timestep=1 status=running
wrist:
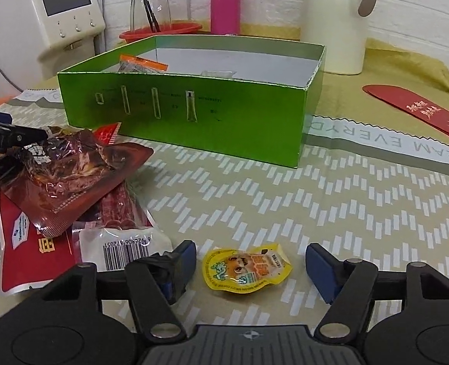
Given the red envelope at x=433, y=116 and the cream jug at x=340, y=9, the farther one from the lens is the cream jug.
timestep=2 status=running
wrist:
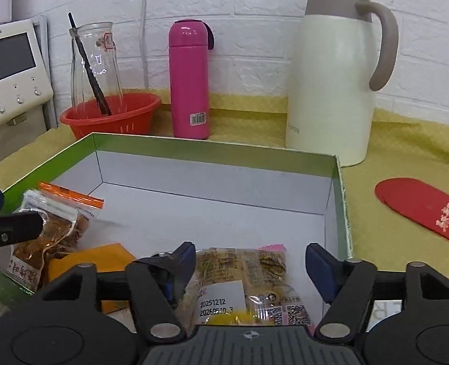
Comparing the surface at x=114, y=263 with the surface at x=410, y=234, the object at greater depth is the surface at x=410, y=234.
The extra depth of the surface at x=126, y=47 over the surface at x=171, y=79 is eight centimetres.
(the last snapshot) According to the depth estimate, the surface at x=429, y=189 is thirty-one centimetres from the camera.
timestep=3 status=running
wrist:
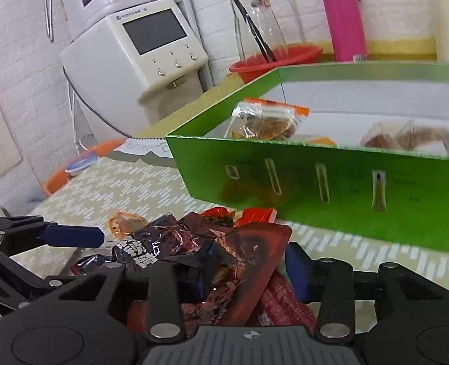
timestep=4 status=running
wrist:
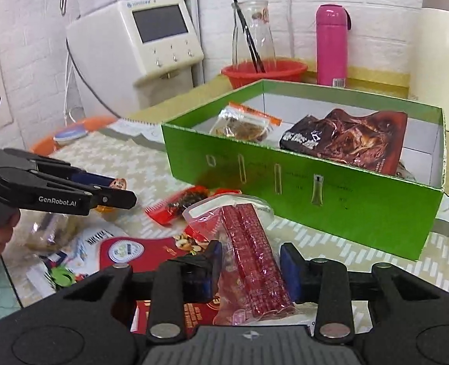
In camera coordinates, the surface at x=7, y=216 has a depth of nineteen centimetres.
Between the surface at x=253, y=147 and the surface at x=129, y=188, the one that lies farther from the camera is the surface at x=129, y=188.
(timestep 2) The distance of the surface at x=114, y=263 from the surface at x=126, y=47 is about forty-eight centimetres.
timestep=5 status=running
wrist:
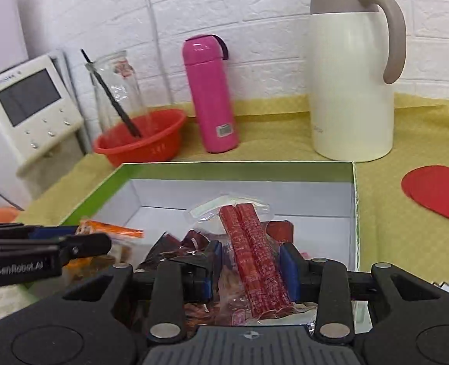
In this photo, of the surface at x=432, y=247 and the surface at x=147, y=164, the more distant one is the surface at x=147, y=164.
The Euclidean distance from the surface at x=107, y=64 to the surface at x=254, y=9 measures twenty-six centimetres.
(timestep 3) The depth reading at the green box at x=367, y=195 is fifteen centimetres.
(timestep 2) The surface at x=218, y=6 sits forty-four centimetres from the camera.
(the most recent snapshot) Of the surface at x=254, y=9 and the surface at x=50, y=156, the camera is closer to the surface at x=254, y=9.
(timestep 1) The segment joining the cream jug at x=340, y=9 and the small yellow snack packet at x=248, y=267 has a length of forty-seven centimetres.
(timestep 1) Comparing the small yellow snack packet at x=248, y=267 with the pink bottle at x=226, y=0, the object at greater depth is the pink bottle.
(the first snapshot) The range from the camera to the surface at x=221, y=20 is fifty-three centimetres.
